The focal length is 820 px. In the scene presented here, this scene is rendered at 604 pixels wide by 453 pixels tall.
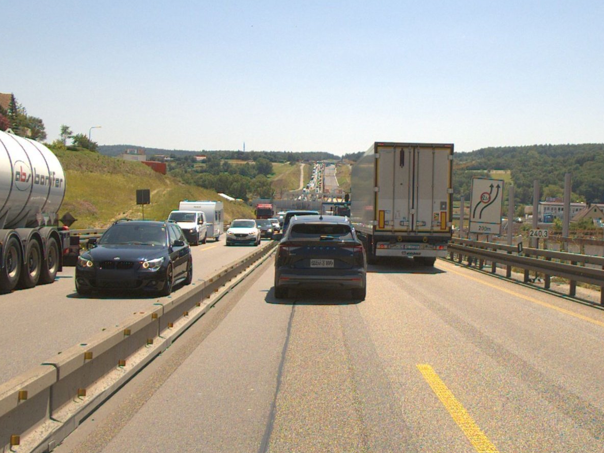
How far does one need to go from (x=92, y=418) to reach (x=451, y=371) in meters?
3.75

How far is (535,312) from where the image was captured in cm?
1448

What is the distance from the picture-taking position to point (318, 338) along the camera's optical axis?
10.7m

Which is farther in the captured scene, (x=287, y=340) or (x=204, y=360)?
(x=287, y=340)

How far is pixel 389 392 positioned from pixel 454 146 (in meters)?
19.8

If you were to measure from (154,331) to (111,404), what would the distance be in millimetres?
2442

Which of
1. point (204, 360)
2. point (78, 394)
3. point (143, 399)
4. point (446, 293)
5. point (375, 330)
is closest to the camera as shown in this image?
point (78, 394)

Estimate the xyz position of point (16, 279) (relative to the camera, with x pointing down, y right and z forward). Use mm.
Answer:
(1034, -5868, 17070)

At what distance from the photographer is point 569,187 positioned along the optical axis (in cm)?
3467

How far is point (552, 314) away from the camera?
14184mm

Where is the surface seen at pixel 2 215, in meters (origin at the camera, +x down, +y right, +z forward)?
(-0.23, -6.20, 17.23)

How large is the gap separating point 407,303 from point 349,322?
3388 millimetres

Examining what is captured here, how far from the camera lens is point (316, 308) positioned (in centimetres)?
1439

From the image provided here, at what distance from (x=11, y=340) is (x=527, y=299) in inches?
412

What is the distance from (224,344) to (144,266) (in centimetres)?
702

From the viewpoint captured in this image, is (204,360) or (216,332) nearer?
(204,360)

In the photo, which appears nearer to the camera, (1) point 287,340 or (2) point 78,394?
(2) point 78,394

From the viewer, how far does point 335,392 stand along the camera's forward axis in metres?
7.30

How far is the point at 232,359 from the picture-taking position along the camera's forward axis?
9.08 m

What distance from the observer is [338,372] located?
27.6 feet

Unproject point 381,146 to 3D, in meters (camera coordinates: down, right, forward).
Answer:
(-2.44, 2.57, 26.39)

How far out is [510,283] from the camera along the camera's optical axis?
2103 centimetres

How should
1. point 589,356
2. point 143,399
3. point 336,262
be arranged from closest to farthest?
point 143,399 → point 589,356 → point 336,262
